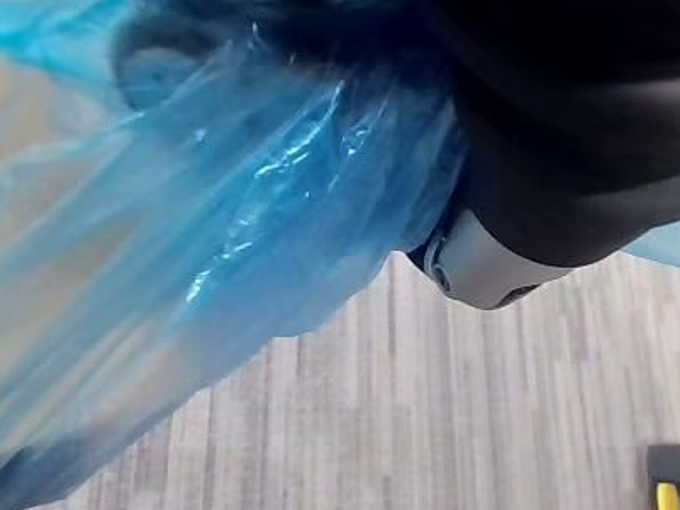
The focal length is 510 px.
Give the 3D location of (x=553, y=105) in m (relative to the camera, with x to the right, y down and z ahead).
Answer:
(0.027, -0.019, 0.060)

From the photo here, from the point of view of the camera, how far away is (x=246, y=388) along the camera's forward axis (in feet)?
2.310

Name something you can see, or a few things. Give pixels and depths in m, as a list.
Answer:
- bag (167,236): 0.110 m

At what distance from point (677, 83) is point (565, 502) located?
3.902 feet

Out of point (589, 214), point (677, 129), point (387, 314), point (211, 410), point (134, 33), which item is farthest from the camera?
point (387, 314)

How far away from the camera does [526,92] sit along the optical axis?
2.42 inches

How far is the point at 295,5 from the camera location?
0.271ft

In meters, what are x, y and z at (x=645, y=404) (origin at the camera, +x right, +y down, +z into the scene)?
(0.797, 0.392, 1.275)

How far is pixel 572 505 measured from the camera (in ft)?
3.430

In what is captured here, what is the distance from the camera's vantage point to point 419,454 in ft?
2.763

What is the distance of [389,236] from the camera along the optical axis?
0.110m

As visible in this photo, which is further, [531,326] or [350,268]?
[531,326]

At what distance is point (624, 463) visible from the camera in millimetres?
1182

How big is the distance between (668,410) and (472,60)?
1.622m

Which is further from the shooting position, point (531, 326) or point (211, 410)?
point (531, 326)

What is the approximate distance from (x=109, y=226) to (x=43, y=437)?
0.048 metres

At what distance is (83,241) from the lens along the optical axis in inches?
4.42

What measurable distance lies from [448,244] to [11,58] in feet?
0.316
